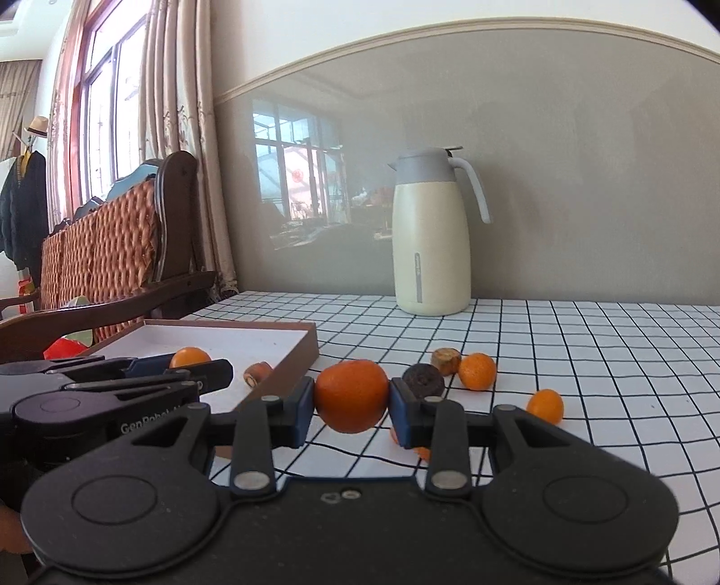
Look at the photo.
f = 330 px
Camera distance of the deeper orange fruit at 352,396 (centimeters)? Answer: 12.4 cm.
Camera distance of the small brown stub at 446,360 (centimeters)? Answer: 34.8 cm.
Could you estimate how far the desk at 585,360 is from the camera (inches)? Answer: 12.9 in.
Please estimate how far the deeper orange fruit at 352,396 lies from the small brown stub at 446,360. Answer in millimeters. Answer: 247 mm.
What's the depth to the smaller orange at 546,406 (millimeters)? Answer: 232 mm.
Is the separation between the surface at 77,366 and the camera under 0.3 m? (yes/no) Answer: Yes.
